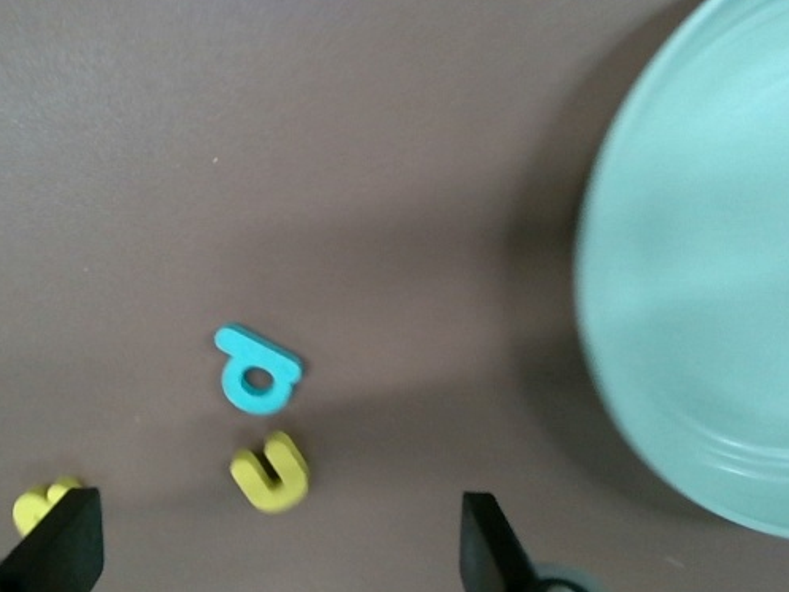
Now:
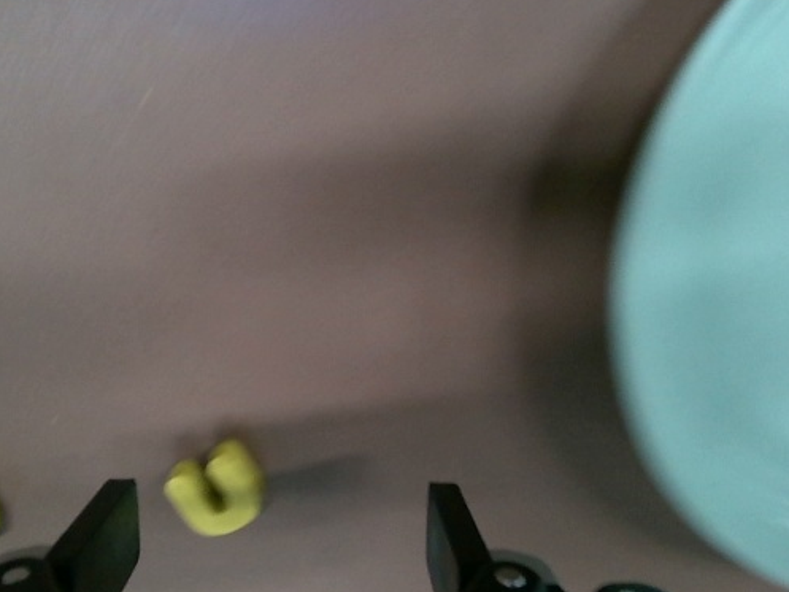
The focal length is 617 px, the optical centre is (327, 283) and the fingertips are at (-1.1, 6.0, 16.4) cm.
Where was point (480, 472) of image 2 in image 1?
[484, 451]
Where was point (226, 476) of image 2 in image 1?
[280, 457]
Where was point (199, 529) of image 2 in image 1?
[259, 504]
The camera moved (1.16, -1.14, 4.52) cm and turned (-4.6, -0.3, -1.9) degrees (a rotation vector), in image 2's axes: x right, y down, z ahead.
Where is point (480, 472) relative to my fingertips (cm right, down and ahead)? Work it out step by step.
Match in image 1: (484, 451)
Lens distortion: small
With the camera's turn undone = (484, 451) rotated by (4.6, 0.3, 1.9) degrees = (480, 404)
Parallax in y = 404 - 472 = -68 px
Pixels from centre = 404 - 283 = 121 px
Depth = (focal length × move down - pixels from centre × move ahead) / parallax = (617 × (-1.14) - 121 × 4.52) / (-68) = (-703.38 - 546.92) / (-68) = -1250.3 / (-68) = 18.4 cm
Right of the camera = (x - centre x) × depth / focal length = (480 - 327) × 18.4 / 617 = 4.6 cm
Down from the camera = (y - centre y) × depth / focal length = (472 - 283) × 18.4 / 617 = 5.6 cm
From the fingertips = (right, down, depth) - fingertips = (4.6, 5.6, 18.4) - (-1.1, 6.0, 16.4) = (5.7, -0.4, 2.0) cm
If I closed now, would that point be between the fingertips? no
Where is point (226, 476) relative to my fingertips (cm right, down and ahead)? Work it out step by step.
Match in image 1: (280, 457)
Lens distortion: small
With the camera's turn undone = (280, 457) rotated by (4.6, 0.3, 1.9) degrees = (279, 403)
Parallax in y = 403 - 476 = -73 px
Pixels from centre = 403 - 283 = 120 px
Depth = (focal length × move down - pixels from centre × move ahead) / parallax = (617 × (-1.14) - 120 × 4.52) / (-73) = (-703.38 - 542.4) / (-73) = -1245.78 / (-73) = 17.1 cm
Right of the camera = (x - centre x) × depth / focal length = (226 - 327) × 17.1 / 617 = -2.8 cm
Down from the camera = (y - centre y) × depth / focal length = (476 - 283) × 17.1 / 617 = 5.3 cm
From the fingertips = (right, down, depth) - fingertips = (-2.8, 5.3, 17.1) - (-1.1, 6.0, 16.4) = (-1.7, -0.7, 0.7) cm
If I closed now, would that point be between the fingertips? maybe
